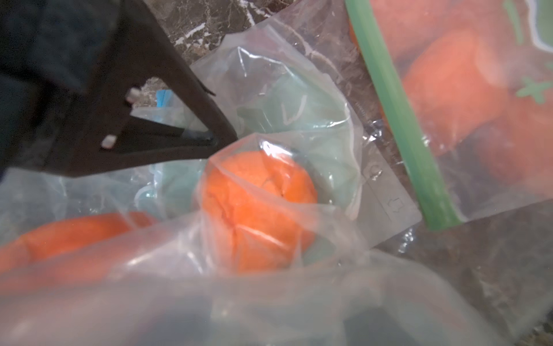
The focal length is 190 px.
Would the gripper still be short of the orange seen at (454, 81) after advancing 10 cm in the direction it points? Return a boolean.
false
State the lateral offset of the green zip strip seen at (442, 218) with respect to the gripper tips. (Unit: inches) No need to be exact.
3 in to the right
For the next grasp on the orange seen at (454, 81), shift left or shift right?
right
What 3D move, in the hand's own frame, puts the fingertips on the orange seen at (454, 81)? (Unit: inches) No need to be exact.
3 in to the right, 3 in up and 2 in forward
